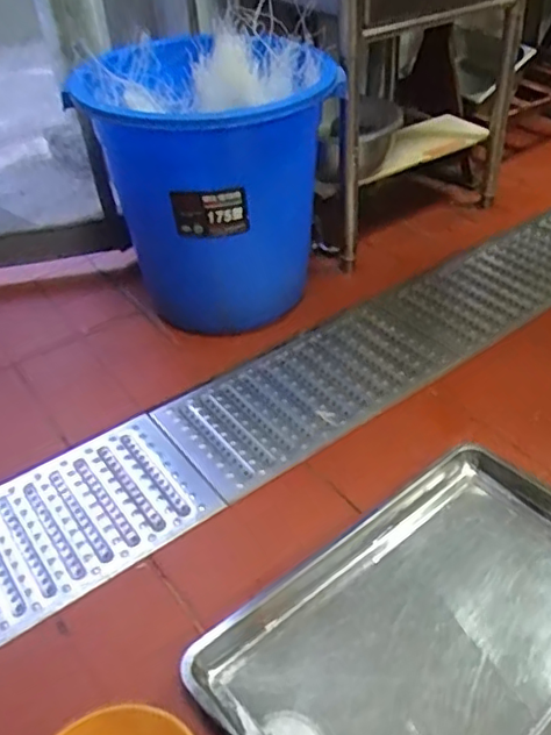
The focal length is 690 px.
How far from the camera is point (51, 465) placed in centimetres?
120.2

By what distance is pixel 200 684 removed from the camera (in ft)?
2.799

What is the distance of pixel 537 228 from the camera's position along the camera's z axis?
5.636 feet

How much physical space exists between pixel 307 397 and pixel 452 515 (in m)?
0.370

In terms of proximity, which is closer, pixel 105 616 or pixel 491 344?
pixel 105 616

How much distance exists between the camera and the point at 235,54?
1.071m

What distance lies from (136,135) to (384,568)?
0.821 m

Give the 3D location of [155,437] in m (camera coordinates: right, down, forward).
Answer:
(-0.212, 0.123, 1.245)

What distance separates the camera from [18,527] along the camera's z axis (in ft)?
3.662

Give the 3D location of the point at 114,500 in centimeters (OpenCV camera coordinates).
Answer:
(-25.7, 21.2, 113.9)

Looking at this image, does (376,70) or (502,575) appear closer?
(502,575)

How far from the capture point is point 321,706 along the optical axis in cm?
86.3

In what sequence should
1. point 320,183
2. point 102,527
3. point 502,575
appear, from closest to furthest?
1. point 502,575
2. point 102,527
3. point 320,183

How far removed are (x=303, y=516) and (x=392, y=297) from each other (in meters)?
0.621

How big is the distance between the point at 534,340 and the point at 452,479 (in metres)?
0.438

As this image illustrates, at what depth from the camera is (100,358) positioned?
144.5cm

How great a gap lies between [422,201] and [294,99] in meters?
0.857

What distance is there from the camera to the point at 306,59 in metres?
1.190

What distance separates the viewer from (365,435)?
46.68 inches

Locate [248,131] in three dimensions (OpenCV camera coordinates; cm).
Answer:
(-4.6, -40.2, 115.2)

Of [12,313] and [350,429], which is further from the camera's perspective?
[12,313]

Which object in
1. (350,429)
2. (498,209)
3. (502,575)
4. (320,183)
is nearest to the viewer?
(502,575)

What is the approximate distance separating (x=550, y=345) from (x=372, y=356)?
362 millimetres
